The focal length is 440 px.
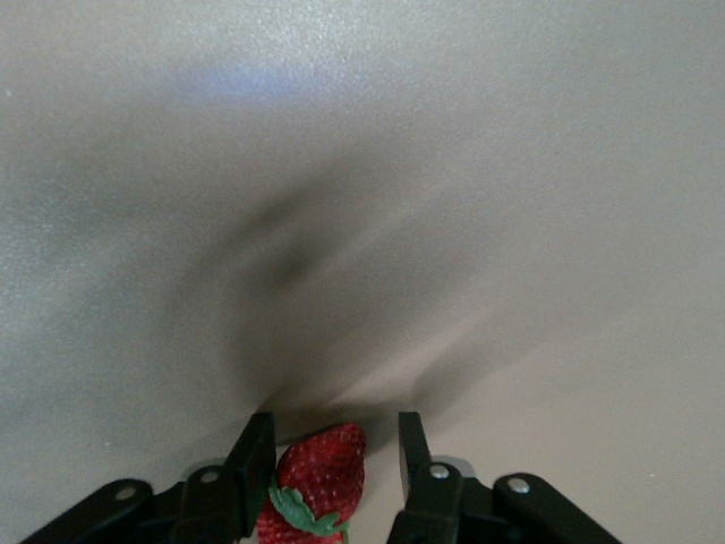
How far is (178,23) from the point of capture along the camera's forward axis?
108 mm

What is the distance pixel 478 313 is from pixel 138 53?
0.129m

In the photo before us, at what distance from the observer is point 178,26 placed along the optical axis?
10.8cm

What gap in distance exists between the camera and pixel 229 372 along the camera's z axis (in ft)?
0.480

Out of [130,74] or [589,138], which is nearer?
[130,74]

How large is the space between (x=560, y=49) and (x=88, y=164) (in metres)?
0.136

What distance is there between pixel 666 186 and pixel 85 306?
0.195 m

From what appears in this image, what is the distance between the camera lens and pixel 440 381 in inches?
6.49

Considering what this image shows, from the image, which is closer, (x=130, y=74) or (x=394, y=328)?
(x=130, y=74)

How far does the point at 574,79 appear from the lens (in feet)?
0.434

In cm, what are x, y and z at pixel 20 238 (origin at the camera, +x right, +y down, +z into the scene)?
(-9.4, -1.0, 11.9)

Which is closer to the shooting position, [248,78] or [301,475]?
[248,78]

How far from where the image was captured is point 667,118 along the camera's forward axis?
14.3cm

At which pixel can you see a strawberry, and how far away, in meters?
(330, 470), 0.147 meters

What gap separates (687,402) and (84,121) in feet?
0.835

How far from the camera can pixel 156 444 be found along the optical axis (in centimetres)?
15.1

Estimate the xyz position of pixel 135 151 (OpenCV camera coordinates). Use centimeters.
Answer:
(-6.2, -3.3, 11.6)

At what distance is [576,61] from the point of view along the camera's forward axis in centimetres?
13.0
